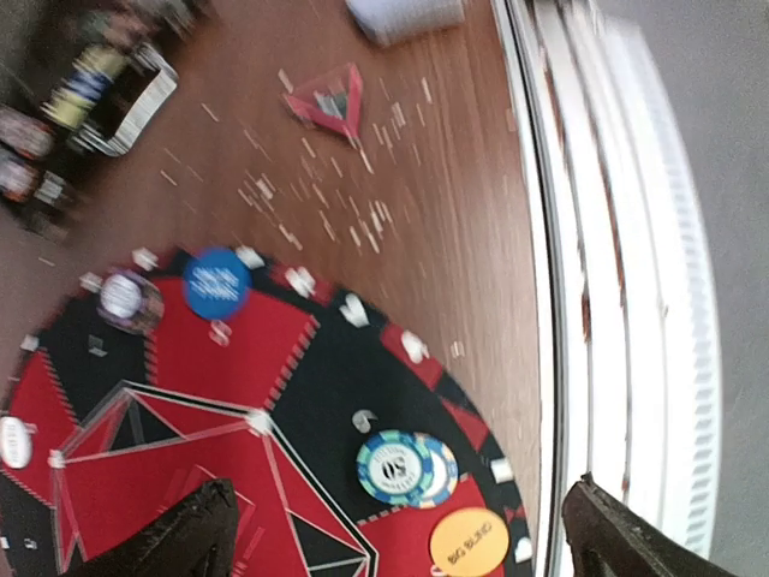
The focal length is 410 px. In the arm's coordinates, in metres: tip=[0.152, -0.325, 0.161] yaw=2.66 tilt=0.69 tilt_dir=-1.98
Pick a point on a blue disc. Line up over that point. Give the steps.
Blue disc: pixel (218, 279)
Spot straight below the gripper: (416, 454)
Gap right in the image ≈ -0.133 m
Gap up in the image ≈ 0.107 m
Image right, in the arm's axes = (cos(yaw), sin(yaw)) = (cos(2.66), sin(2.66)) = (-0.886, 0.463)
Image up, in the arm's axes = (-sin(yaw), cos(yaw)) = (-0.463, -0.886)
Move = gap right × image right + gap up × image up = -0.133 × (-0.886, 0.463) + 0.107 × (-0.463, -0.886) = (0.068, -0.156) m
New position = tip + move = (0.152, -0.325) + (0.068, -0.156) = (0.220, -0.481) m
Distance to move = √(0.068² + (-0.156)²) = 0.170 m
Lined up before the move (within 0.02 m)? 0.170 ≥ 0.02, so no
